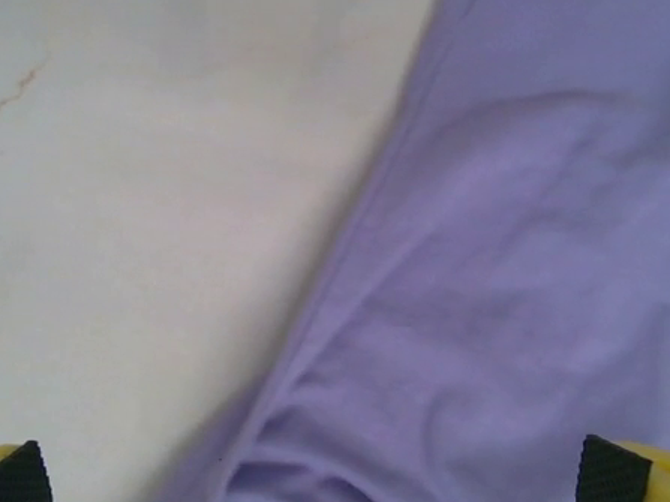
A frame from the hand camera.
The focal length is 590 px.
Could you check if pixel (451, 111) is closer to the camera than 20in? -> yes
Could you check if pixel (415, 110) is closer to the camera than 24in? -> yes
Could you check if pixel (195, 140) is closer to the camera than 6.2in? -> no
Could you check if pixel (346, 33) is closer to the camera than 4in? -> no
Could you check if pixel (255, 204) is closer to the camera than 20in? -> yes
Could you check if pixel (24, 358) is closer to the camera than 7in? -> no
